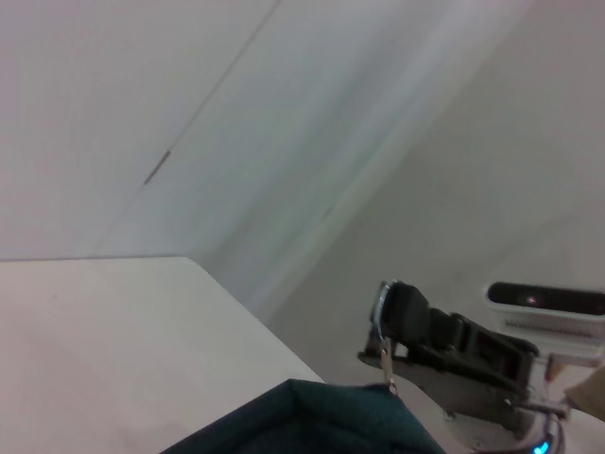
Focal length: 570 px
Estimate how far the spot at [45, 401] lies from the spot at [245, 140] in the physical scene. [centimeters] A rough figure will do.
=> 39
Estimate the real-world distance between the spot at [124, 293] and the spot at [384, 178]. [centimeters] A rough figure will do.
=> 101
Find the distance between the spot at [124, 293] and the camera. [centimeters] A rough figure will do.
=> 60
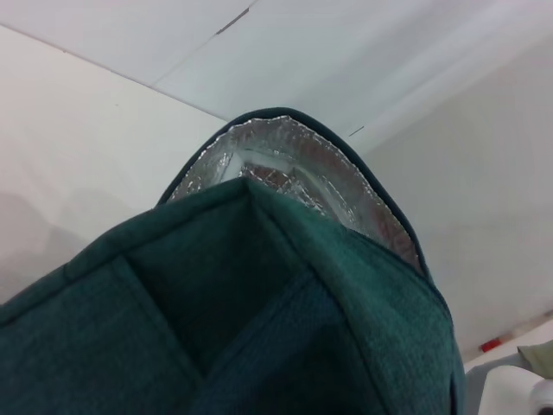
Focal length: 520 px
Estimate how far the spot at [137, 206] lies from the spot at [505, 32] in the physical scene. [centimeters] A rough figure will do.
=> 101
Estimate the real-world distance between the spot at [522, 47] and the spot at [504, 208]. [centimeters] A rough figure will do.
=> 43
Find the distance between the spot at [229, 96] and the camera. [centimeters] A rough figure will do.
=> 73
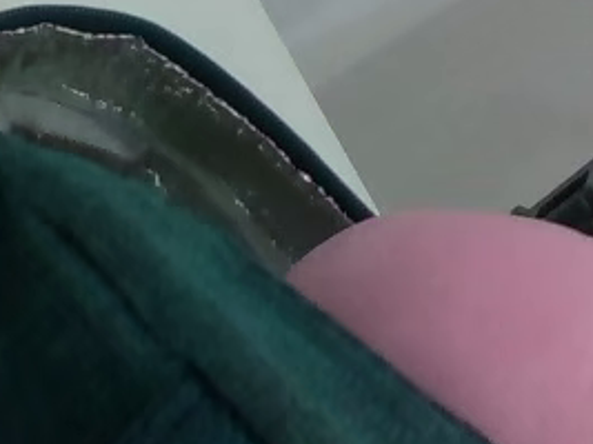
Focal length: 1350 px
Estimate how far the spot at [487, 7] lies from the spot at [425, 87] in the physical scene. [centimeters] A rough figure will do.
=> 11
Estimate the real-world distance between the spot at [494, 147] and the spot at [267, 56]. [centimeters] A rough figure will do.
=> 83
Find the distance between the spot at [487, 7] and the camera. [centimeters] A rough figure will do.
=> 157
